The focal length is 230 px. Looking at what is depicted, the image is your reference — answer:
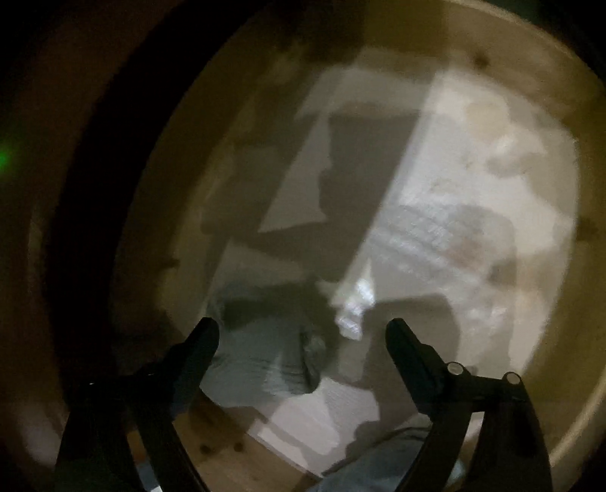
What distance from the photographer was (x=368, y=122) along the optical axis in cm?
13.4

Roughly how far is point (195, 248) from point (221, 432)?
0.158 metres

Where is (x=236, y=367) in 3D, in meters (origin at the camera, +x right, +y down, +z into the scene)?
(-0.040, 0.067, 0.126)

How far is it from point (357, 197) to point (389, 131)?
0.052 m

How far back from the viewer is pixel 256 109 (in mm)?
178

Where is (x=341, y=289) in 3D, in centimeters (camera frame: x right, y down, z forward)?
(2.3, 1.9, 13.4)

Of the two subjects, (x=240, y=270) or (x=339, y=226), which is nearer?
(x=339, y=226)

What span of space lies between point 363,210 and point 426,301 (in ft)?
0.209

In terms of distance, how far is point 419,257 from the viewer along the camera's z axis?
116mm

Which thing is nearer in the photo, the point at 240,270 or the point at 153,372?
the point at 153,372

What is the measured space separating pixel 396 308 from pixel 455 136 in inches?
4.47

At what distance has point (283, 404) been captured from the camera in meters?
0.142

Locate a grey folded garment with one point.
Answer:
[261, 360]

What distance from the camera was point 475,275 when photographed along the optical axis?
0.330ft

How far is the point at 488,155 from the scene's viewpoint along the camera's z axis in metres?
0.098

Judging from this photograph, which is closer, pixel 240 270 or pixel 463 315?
pixel 463 315

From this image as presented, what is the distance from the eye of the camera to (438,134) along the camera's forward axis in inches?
4.46

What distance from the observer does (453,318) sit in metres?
0.104
